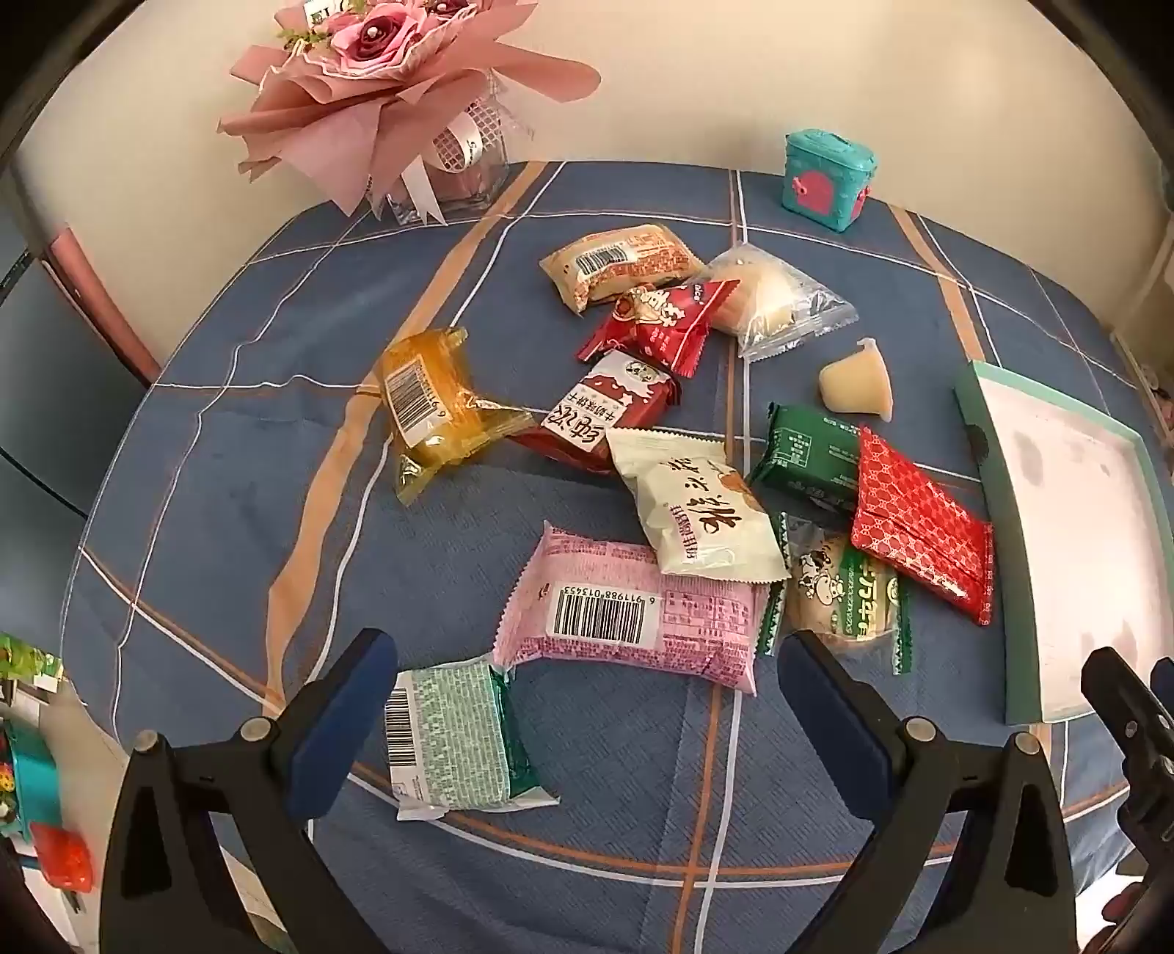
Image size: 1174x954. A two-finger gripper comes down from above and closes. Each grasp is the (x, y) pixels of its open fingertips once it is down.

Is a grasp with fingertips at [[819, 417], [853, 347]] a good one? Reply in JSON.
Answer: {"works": false, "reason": "blocked"}

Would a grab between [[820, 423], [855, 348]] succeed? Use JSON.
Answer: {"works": false, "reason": "blocked"}

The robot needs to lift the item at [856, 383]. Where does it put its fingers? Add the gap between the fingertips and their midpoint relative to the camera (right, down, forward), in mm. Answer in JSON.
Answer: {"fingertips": [[849, 352], [857, 429]], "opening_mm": 61, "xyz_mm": [155, -67, 220]}

